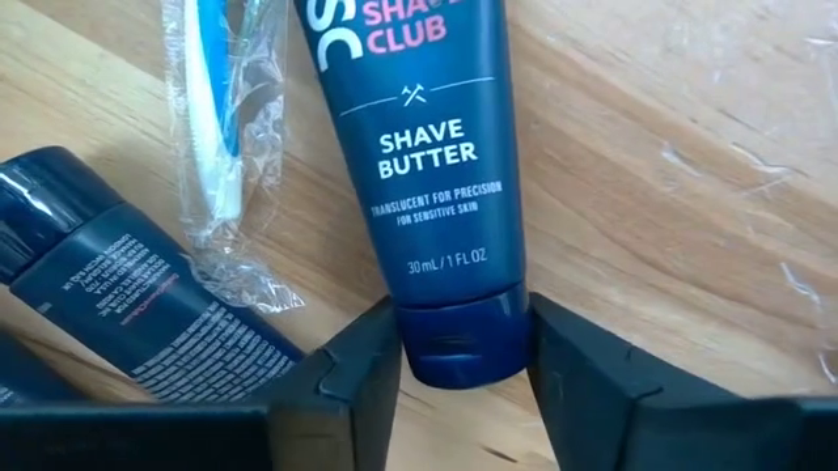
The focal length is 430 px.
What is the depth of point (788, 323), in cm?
10.1
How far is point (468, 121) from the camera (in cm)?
7.4
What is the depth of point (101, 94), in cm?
10.4
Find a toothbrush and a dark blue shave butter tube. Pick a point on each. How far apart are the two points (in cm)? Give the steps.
Toothbrush: pixel (214, 126), depth ≈ 9.4 cm
Dark blue shave butter tube: pixel (94, 266), depth ≈ 8.8 cm
Difference across the image ≈ 3.8 cm
Depth difference = 9.4 − 8.8 = 0.6 cm
Total distance = √(difference across the image² + depth difference²) = √(3.8² + 0.6²) = 3.8 cm
